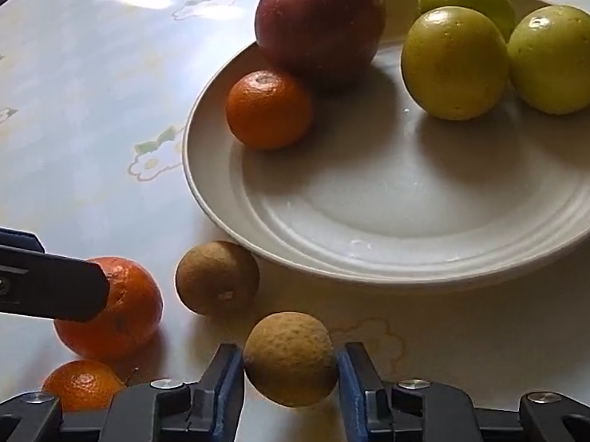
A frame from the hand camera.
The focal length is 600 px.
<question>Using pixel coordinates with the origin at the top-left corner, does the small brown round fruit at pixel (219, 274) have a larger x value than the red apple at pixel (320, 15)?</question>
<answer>No</answer>
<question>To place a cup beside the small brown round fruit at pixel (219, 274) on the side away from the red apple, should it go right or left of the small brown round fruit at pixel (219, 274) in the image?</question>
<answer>Left</answer>
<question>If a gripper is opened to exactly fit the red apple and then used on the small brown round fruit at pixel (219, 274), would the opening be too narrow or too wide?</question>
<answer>Too wide</answer>
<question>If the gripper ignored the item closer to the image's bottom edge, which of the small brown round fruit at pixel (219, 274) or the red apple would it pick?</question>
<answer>The red apple</answer>
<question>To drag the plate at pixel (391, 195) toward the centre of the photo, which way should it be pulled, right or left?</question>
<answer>Left</answer>
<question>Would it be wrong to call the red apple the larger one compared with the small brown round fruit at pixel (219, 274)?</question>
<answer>No</answer>
